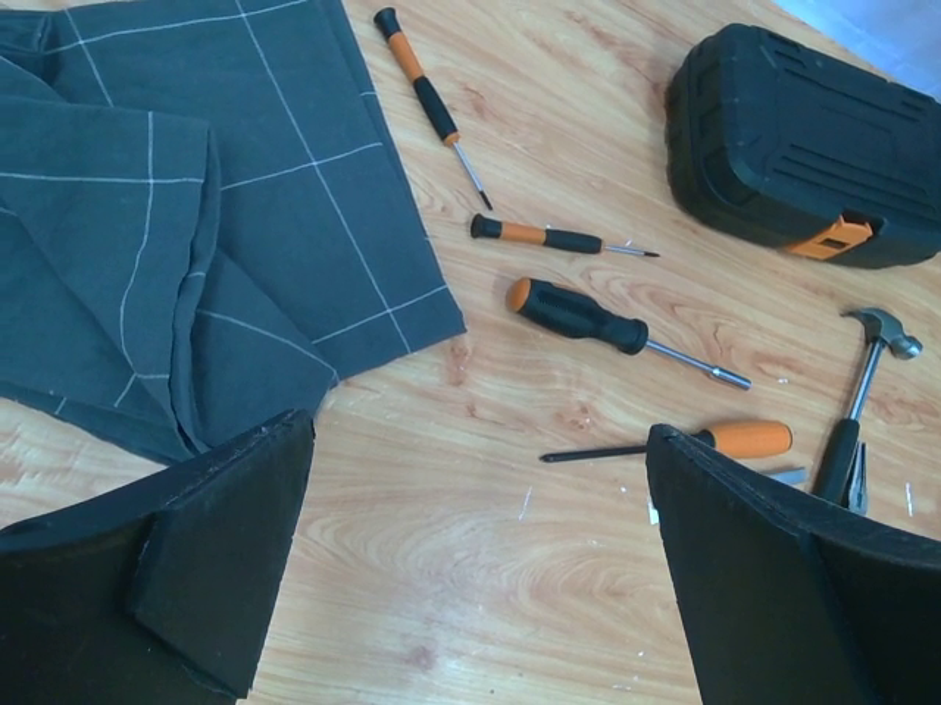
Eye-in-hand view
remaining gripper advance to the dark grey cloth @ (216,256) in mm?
139
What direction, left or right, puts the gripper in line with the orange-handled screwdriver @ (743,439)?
right
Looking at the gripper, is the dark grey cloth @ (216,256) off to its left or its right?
left
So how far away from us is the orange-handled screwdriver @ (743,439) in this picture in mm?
390
